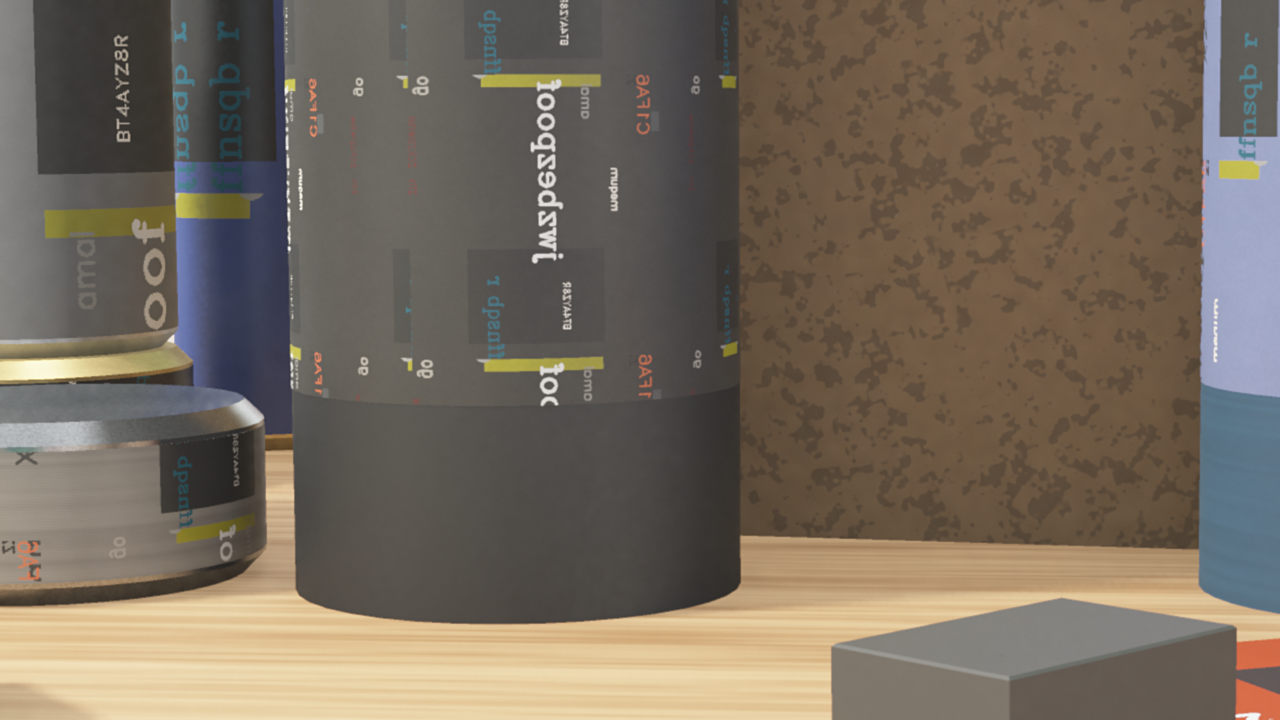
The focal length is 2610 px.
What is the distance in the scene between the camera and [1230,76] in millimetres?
484

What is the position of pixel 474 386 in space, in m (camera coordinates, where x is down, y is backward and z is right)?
(0.005, -0.472, -0.030)

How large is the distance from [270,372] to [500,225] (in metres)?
0.27

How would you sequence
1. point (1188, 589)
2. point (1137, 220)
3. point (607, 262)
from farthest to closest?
point (1137, 220)
point (1188, 589)
point (607, 262)

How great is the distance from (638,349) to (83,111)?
0.21 meters

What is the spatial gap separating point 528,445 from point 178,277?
0.29m

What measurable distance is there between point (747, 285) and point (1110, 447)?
8.6 cm

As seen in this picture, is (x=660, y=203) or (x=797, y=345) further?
(x=797, y=345)

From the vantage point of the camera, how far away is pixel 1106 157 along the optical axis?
55.0 cm

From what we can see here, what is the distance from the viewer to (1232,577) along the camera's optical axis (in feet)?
1.61

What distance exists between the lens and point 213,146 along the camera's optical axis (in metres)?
0.72

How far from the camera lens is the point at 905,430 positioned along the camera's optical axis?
56.5 cm

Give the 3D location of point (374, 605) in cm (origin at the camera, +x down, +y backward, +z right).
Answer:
(4.5, -48.3, -4.9)

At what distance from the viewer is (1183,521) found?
55.3 cm

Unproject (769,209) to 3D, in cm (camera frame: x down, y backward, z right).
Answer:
(-3.3, -56.8, 2.8)

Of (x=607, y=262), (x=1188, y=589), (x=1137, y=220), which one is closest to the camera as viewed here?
(x=607, y=262)

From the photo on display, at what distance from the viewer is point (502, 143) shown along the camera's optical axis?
467 mm

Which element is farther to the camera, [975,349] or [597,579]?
[975,349]

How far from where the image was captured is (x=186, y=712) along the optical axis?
40.6cm

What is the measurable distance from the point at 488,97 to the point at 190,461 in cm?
9.8

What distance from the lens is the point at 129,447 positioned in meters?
0.50
